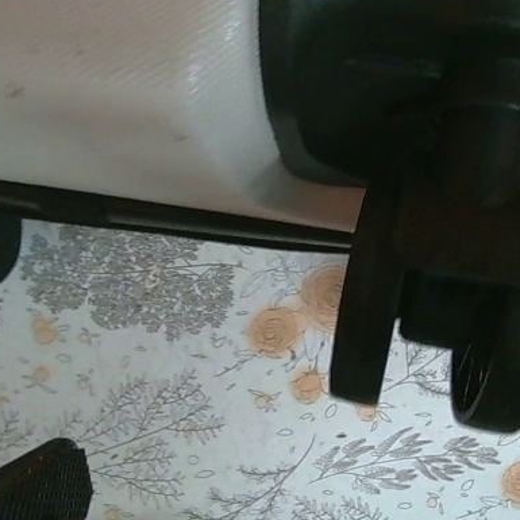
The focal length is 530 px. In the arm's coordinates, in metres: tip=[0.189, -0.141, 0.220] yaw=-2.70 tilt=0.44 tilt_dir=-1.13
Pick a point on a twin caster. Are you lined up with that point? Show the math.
Twin caster: pixel (490, 324)
Where the gripper would land: (336, 331)
Error right in the image ≈ 0.031 m
Error up in the image ≈ 0.024 m
Image right, in the arm's axes = (cos(yaw), sin(yaw)) = (cos(-2.70), sin(-2.70)) = (-0.904, -0.427)
Image up, in the arm's axes = (-sin(yaw), cos(yaw)) = (0.427, -0.904)
Move = error right × image right + error up × image up = 0.031 × (-0.904, -0.427) + 0.024 × (0.427, -0.904) = (-0.018, -0.035) m
Target = tip + move = (0.189, -0.141) + (-0.018, -0.035) = (0.171, -0.176) m
Distance to move = √((-0.018)² + (-0.035)²) = 0.039 m
Lined up (within 0.02 m)? 0.039 ≥ 0.02, so no
